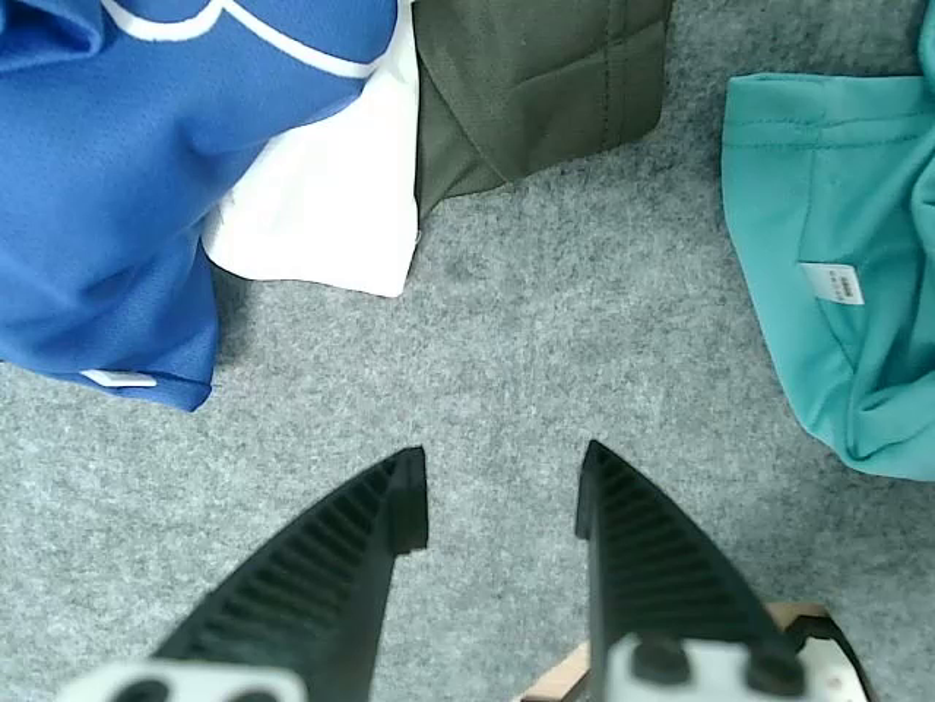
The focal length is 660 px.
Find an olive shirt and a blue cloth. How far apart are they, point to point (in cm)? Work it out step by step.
Olive shirt: at (533, 72), depth ≈ 17.2 cm
Blue cloth: at (161, 161), depth ≈ 14.3 cm
Offset in the image plane ≈ 8.9 cm
Depth offset = 17.2 - 14.3 = 2.9 cm
Straight-line distance = sqrt(offset in the image plane^2 + depth offset^2) = sqrt(8.9^2 + 2.9^2) = 9.4 cm
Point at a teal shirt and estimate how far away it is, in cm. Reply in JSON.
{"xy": [848, 280], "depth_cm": 19.5}
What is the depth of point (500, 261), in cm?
19.6
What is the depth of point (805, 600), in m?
0.256
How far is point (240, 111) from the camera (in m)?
0.143
